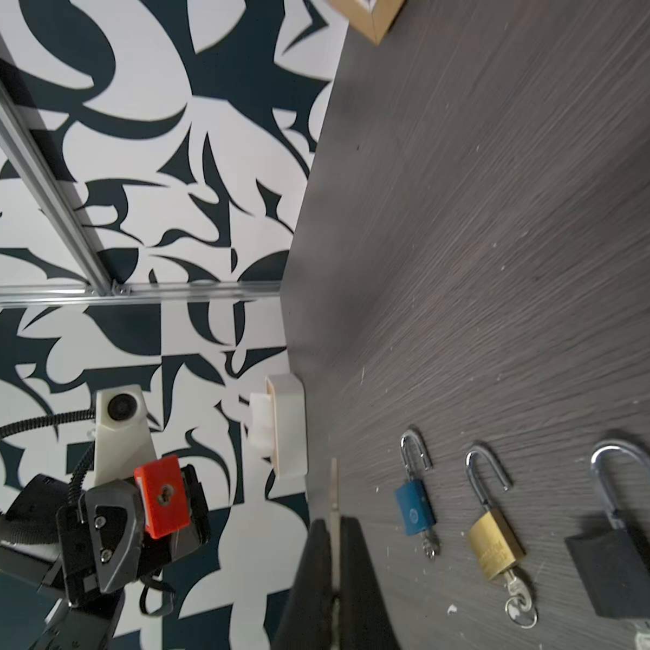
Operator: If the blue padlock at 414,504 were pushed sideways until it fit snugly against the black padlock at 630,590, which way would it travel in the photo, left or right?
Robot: right
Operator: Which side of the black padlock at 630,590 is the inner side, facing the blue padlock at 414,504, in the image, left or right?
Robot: left
